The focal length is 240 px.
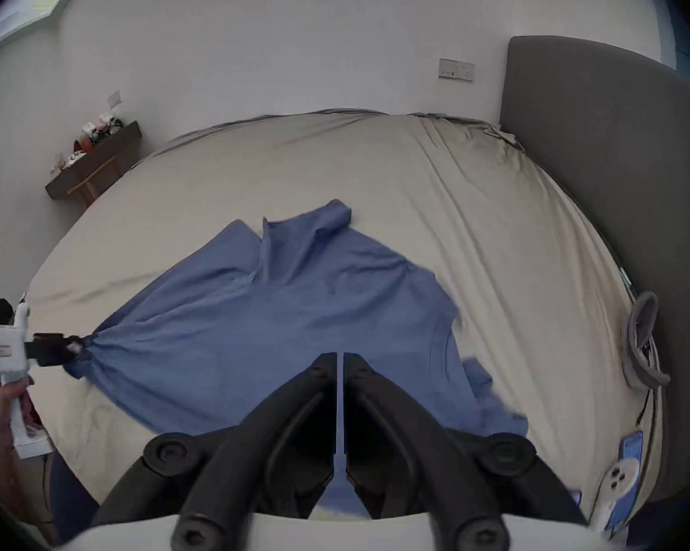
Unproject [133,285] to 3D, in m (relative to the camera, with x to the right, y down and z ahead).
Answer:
(-0.416, 0.028, 0.346)

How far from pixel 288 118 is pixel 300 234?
3.056 ft

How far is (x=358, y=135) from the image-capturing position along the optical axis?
736 millimetres

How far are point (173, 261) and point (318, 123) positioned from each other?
2.669 feet

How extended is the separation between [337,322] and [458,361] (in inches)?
6.30

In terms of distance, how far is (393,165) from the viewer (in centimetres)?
56.4

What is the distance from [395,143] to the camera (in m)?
0.675

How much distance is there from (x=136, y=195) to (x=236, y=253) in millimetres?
676

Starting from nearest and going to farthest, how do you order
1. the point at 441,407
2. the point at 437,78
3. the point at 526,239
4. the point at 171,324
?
the point at 441,407 < the point at 171,324 < the point at 526,239 < the point at 437,78

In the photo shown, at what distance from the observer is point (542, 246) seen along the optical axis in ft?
1.195

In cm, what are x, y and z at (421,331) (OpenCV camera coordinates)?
(9.6, 7.1, 28.6)

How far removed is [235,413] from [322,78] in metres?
1.265

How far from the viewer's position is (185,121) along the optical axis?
3.394 ft

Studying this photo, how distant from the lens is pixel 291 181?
1.763ft

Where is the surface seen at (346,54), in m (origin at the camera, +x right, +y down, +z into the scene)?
(0.015, -0.998, 0.758)

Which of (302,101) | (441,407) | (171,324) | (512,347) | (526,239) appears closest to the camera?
(441,407)

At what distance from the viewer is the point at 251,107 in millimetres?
989

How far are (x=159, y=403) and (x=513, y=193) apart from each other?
0.813 metres

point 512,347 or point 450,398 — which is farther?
point 512,347

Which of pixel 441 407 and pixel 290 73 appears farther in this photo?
pixel 290 73

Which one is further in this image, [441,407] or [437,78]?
[437,78]

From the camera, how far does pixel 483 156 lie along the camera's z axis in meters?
0.619

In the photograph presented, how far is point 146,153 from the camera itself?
119.9cm
